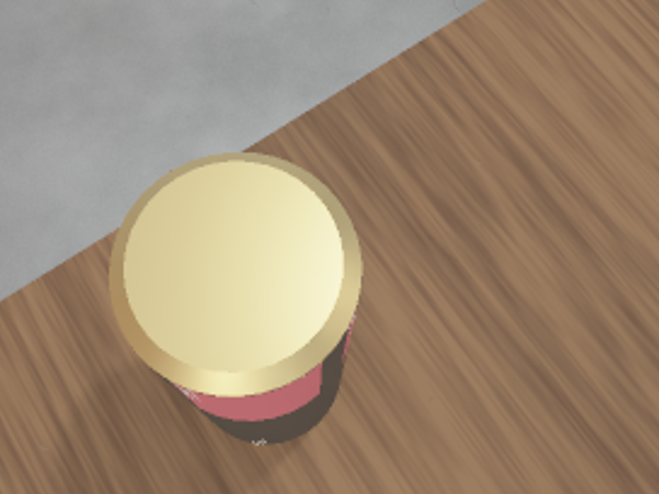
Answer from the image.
Question: What's the distance from my viewpoint to the can at <241, 291>? Give it in centimeters.
Answer: 16.1

Question: Given the spot at pixel <328, 325> and the spot at pixel <638, 383>, return the one closer to the camera.
Answer: spot at pixel <328, 325>

Question: Is distance camera to the spot at pixel <248, 449> smaller than 70 cm? Reply YES or NO.
Answer: YES

